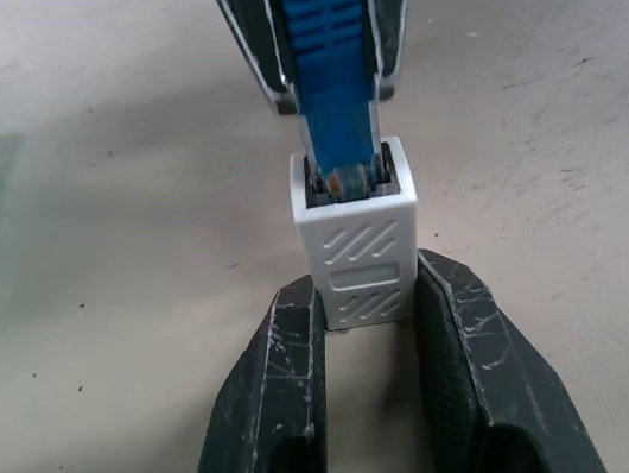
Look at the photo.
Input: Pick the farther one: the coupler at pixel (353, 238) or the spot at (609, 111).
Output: spot at (609, 111)
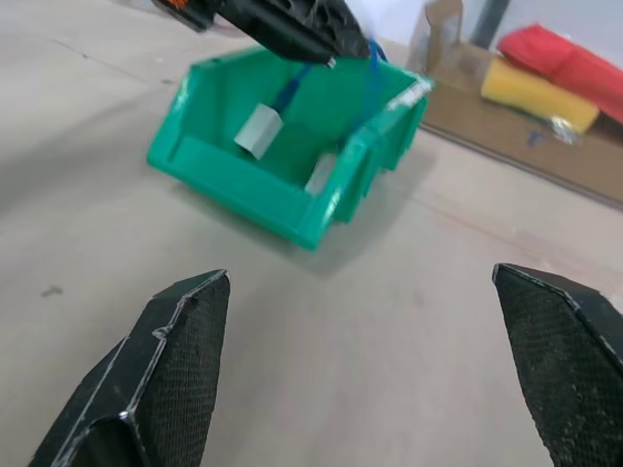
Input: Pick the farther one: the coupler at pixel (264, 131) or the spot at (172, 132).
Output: coupler at pixel (264, 131)
